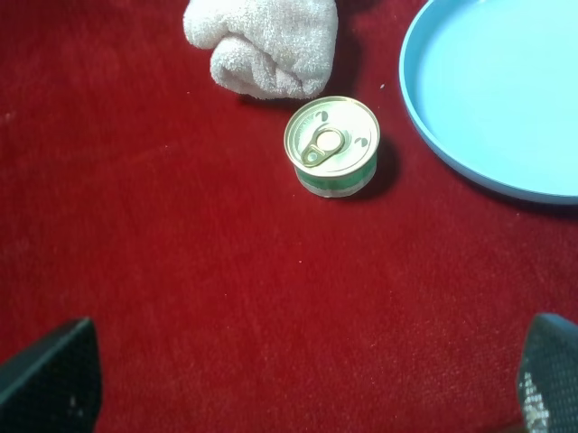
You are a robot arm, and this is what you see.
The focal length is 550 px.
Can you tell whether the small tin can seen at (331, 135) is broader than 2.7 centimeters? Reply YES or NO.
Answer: YES.
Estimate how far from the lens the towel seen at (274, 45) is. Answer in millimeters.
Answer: About 380 millimeters.
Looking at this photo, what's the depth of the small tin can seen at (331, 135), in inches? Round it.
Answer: Around 15 inches.
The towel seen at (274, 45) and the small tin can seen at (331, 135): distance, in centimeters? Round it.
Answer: The distance is about 7 centimeters.
